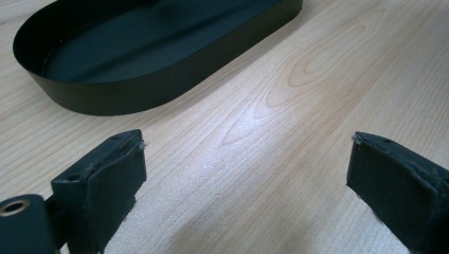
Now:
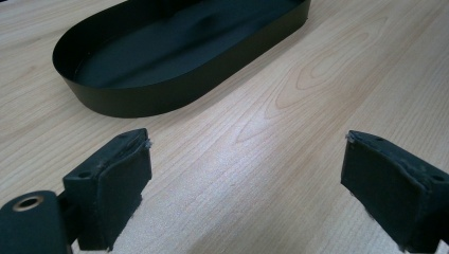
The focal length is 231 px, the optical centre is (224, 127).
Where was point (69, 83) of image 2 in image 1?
[35, 77]
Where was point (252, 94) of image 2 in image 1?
[241, 91]
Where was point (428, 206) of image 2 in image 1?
on the gripper
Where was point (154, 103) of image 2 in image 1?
[131, 99]
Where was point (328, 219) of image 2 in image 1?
[322, 233]
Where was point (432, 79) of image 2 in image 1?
[431, 78]
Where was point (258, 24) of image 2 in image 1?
[249, 14]
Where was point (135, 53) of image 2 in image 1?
[113, 42]
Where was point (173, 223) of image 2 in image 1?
[149, 239]
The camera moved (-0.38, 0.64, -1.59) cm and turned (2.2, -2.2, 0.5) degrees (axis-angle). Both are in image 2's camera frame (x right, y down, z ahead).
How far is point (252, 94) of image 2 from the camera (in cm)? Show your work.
In image 1: (241, 91)
Lens distortion: small
With the camera's turn undone = (241, 91) rotated by (-2.2, 2.2, -0.5) degrees = (250, 100)
Shift in y = 100 - 94 = 6 px, too small to triangulate
Depth ≈ 19.5 cm
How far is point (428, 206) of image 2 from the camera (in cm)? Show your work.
In image 1: it moves with the camera, so can't triangulate
Depth ≈ 5.9 cm
